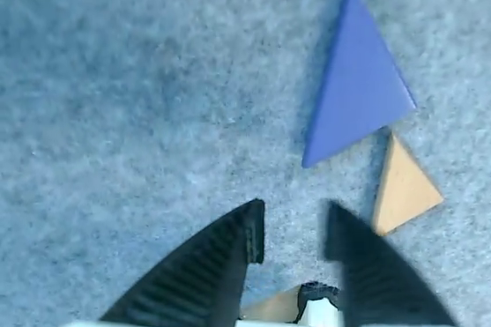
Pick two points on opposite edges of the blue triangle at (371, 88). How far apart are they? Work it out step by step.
Physical size ~ 3.4 cm
Edges: (324, 76), (412, 99)
Apparent size = sqrt((412 - 324)**2 + (99 - 76)**2) = 91 px
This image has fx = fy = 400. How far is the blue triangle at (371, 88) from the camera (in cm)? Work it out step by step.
Depth = focal length * physical size / apparent size = 400 * 3.4 / 91 = 14.9 cm
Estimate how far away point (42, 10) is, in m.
0.140
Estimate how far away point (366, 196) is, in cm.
16.6
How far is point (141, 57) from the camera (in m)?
0.145
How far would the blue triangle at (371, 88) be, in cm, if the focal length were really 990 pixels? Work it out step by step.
Depth = focal length * physical size / apparent size = 990 * 3.4 / 91 = 37.0 cm
